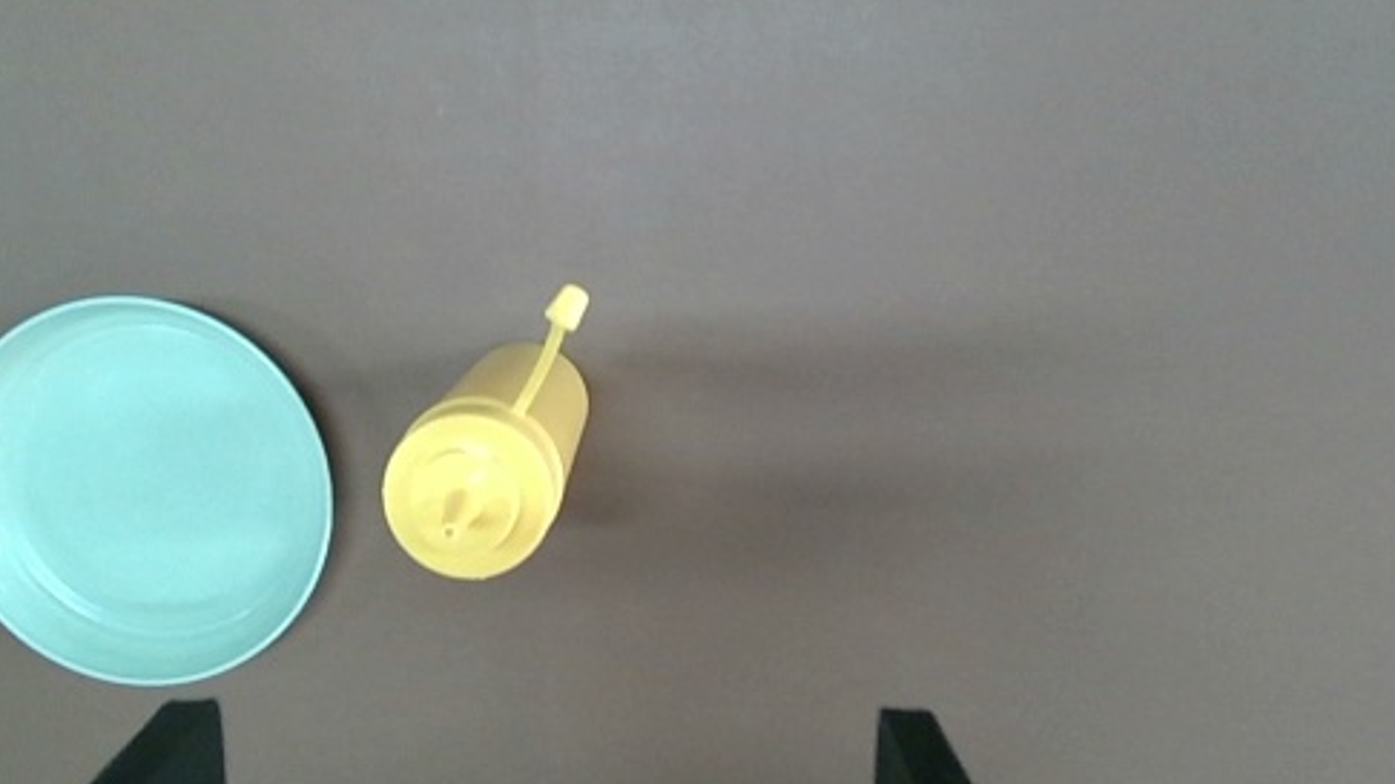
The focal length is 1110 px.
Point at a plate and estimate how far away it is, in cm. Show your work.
Pixel: (130, 458)
Edge pixels: (2, 623), (266, 359)
Size in pixels = sqrt((266 - 2)**2 + (623 - 359)**2) = 373 px
Actual size ~ 19.4 cm
Distance from the camera = focal length * actual size / size in pixels = 1110 * 19.4 / 373 = 57.7 cm
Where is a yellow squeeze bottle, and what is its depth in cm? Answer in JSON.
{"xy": [475, 478], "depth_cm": 38.7}
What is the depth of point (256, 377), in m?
0.547
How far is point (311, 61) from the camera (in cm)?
53.7
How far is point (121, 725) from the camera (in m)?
0.590
